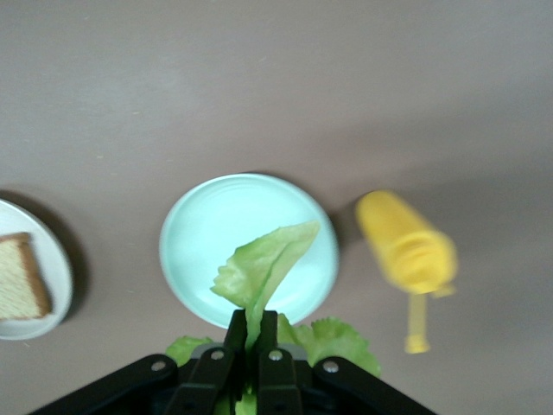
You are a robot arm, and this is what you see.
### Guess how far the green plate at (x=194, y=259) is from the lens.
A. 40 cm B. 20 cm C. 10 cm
A.

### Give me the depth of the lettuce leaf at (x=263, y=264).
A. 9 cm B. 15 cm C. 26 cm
B.

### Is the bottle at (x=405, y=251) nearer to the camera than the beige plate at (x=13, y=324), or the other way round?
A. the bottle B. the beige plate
A.

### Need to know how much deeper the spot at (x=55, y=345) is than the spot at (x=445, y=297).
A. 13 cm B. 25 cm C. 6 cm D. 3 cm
C.

